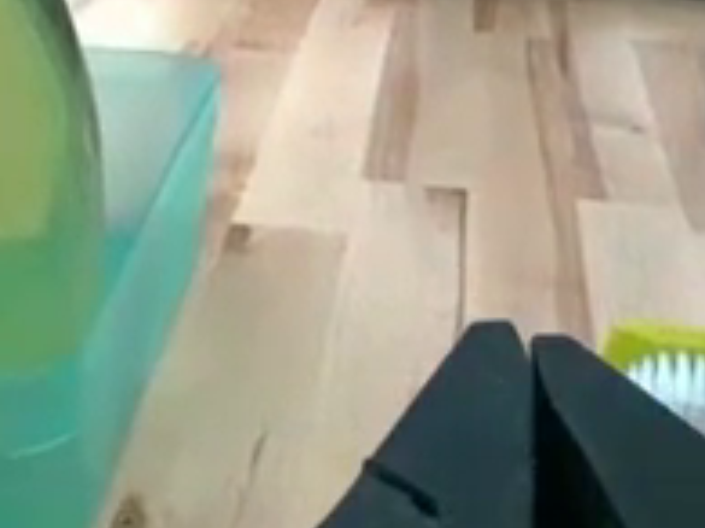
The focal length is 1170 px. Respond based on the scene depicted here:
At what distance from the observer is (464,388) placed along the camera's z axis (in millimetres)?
91

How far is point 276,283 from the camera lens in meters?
0.44

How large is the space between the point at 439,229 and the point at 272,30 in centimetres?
20.3

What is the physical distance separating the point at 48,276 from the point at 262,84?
0.28 metres

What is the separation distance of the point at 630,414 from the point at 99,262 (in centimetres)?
26.6

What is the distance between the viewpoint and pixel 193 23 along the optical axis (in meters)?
0.63

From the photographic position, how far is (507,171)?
0.52 meters

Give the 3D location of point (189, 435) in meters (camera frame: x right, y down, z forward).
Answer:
(-0.050, 0.052, 0.372)

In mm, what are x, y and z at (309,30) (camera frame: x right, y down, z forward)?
(-23, -127, 630)

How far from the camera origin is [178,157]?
1.199ft

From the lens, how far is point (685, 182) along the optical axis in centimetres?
51.4

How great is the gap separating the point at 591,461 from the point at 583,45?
57.8cm

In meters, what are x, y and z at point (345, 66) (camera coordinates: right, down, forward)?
(-0.003, -0.101, 0.595)

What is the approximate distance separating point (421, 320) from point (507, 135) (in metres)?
0.15

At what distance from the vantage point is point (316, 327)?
0.42 metres

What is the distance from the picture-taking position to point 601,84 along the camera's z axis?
0.59 metres

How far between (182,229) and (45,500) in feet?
0.41

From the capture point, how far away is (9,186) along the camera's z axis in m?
0.30
